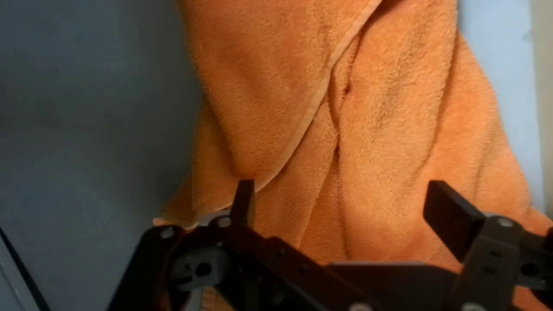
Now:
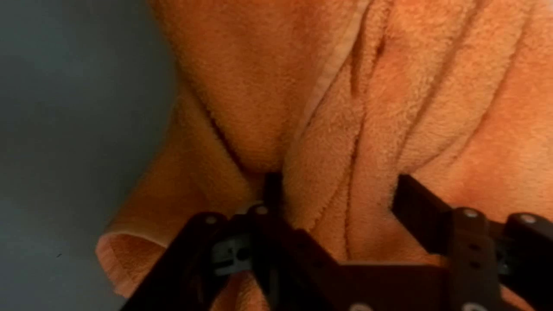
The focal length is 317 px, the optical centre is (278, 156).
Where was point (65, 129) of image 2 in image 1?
[139, 159]
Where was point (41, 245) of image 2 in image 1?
[122, 240]
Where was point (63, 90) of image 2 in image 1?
[137, 133]
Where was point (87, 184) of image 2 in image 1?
[153, 196]
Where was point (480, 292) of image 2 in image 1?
on the gripper
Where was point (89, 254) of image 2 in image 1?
hidden
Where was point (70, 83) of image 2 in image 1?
[142, 128]
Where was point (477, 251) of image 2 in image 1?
on the gripper
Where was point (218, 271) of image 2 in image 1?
on the gripper
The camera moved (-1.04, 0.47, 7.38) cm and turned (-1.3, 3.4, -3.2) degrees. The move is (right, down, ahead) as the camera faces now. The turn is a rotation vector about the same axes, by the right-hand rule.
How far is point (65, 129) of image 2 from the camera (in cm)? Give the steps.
Match in image 1: (139, 159)
Lens distortion: small
With the camera's turn undone = (139, 159) rotated by (1.3, -3.4, 3.2) degrees = (116, 143)
Disparity in x = 116 - 65 = 51 px
Pixels from centre = 116 - 278 = -162 px
Depth = (focal length * move right - pixels from centre * move ahead) / disparity = (317 * (-1.04) - (-162) * 7.38) / 51 = (-329.68 - (-1195.56)) / 51 = 865.88 / 51 = 17.0 cm
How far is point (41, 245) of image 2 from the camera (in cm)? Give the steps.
Match in image 1: (122, 240)
Lens distortion: small
With the camera's turn undone = (122, 240) rotated by (1.3, -3.4, 3.2) degrees = (94, 225)
Disparity in x = 94 - 41 = 53 px
Pixels from centre = 94 - 278 = -184 px
Depth = (focal length * move right - pixels from centre * move ahead) / disparity = (317 * (-1.04) - (-184) * 7.38) / 53 = (-329.68 - (-1357.92)) / 53 = 1028.24 / 53 = 19.4 cm
